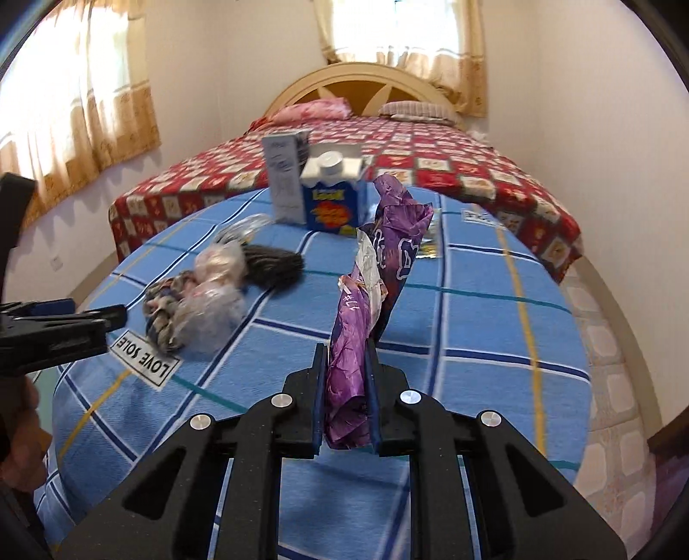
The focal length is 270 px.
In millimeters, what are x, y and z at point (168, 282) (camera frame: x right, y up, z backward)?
(-170, 0, -224)

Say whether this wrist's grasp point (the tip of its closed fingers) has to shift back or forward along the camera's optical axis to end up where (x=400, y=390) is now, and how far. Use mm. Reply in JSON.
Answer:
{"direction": "back", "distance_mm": 47}

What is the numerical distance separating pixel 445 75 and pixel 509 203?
7.065ft

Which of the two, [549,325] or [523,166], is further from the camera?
[523,166]

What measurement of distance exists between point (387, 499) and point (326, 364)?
0.090 metres

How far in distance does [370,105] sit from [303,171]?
7.459ft

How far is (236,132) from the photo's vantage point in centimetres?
244.0

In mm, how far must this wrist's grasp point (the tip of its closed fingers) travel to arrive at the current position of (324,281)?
141

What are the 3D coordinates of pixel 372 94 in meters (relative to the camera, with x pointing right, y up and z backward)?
(0.289, 1.704, -1.961)

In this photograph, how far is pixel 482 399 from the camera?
146 mm

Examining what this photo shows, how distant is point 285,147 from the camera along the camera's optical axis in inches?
12.03

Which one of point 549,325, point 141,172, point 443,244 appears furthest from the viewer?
point 141,172

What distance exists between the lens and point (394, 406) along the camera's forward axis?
7.3 cm

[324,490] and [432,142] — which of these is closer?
[324,490]

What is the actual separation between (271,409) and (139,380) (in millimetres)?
188

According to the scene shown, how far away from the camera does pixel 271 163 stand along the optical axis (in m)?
0.326

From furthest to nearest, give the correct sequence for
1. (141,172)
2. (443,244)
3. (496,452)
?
(141,172) > (443,244) > (496,452)

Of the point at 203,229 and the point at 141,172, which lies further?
the point at 141,172

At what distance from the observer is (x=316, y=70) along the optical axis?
191.1 cm

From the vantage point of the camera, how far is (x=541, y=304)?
20.3 cm

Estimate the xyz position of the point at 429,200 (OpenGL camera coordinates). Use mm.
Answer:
(138, 126, -383)

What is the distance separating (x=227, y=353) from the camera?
0.198 meters

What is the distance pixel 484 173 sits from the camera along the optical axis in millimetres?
561

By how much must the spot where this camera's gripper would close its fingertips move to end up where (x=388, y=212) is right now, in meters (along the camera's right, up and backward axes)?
(0.025, 0.075, -0.011)

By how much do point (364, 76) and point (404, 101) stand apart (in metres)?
0.489

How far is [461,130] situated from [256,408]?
242.1cm

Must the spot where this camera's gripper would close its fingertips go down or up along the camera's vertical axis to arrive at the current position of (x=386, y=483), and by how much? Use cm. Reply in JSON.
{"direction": "down", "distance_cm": 7.4}
